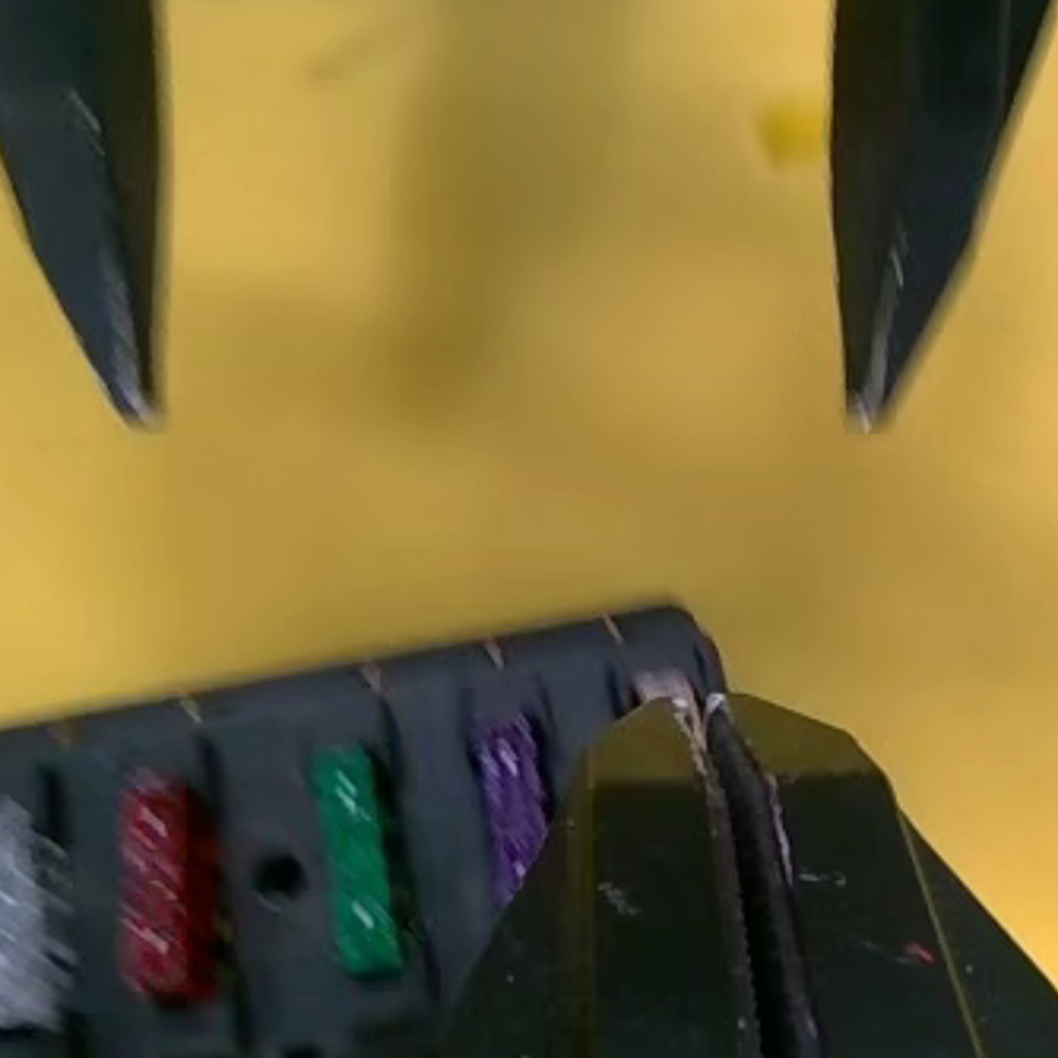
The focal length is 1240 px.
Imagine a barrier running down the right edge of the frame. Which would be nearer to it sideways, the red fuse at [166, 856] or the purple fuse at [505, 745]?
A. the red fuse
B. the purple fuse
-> B
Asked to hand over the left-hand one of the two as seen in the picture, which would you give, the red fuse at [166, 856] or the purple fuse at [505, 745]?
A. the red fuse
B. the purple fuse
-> A
